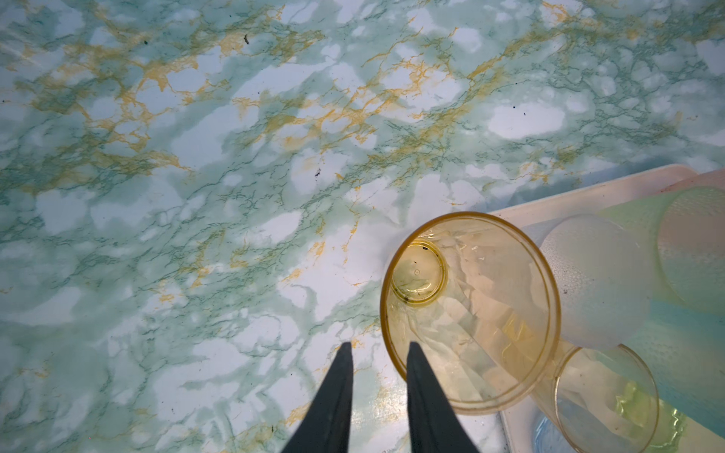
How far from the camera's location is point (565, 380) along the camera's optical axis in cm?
17.2

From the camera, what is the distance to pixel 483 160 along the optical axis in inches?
10.56

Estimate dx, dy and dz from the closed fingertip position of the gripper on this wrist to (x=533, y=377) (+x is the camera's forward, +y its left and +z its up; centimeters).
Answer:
(2.0, -7.0, -1.9)

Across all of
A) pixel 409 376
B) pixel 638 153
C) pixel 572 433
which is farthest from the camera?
pixel 638 153

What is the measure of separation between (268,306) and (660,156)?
0.44 meters

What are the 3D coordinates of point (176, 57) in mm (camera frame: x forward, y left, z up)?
(265, 212, 149)

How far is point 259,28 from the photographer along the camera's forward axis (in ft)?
0.90

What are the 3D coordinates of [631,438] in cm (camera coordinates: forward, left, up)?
(17.4, -17.3, -14.7)

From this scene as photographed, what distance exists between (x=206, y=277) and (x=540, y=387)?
296mm

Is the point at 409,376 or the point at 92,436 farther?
the point at 92,436

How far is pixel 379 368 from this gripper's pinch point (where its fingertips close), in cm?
17.5

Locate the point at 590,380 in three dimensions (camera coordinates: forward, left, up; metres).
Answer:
(0.176, -0.147, -0.111)

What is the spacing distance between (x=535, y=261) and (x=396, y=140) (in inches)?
7.13

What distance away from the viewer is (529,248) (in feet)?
0.39

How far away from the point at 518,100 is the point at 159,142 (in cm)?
37.7

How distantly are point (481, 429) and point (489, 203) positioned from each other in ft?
0.67

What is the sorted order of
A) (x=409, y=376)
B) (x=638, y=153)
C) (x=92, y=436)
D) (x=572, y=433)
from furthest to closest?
(x=638, y=153)
(x=92, y=436)
(x=572, y=433)
(x=409, y=376)

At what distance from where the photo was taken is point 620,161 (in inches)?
10.79

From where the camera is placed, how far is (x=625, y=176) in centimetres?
25.7

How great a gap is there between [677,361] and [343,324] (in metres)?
0.24

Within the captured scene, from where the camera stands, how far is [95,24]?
0.27m

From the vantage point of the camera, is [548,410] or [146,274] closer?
[548,410]

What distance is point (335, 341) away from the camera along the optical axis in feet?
0.80

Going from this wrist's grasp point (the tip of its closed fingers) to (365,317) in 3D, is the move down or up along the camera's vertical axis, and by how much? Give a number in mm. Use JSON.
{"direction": "down", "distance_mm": 47}

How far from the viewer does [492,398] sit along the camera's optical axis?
11.5cm

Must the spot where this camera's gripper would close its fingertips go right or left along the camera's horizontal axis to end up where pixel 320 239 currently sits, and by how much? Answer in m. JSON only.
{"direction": "left", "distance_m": 0.056}

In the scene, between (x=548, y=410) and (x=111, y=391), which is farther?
(x=111, y=391)
